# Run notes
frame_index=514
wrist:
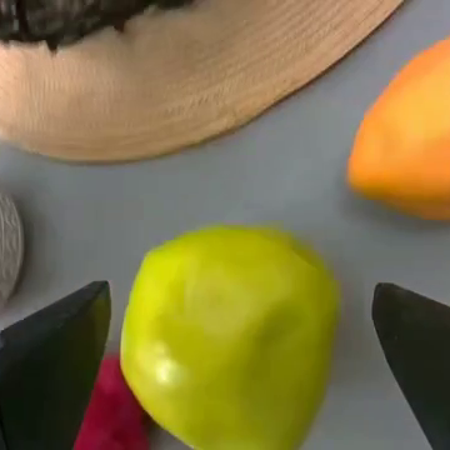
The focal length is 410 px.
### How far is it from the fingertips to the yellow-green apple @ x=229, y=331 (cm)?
1.0 cm

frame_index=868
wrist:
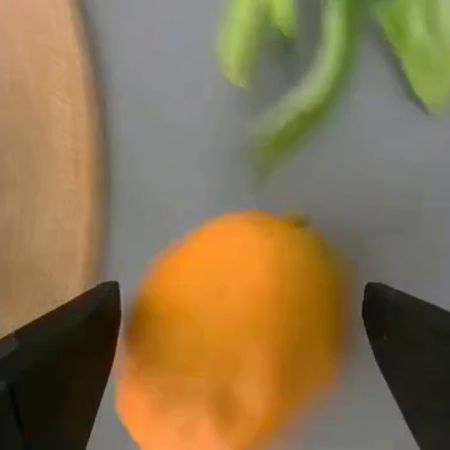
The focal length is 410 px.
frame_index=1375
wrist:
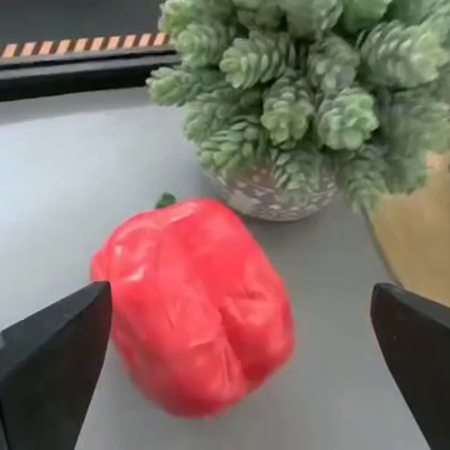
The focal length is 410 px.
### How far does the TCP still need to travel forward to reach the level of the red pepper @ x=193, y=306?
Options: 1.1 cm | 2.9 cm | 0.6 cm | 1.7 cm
2.9 cm

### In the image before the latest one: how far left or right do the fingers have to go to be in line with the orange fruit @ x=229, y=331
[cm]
left 0.5 cm

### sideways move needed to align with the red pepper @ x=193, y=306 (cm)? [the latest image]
left 1.5 cm

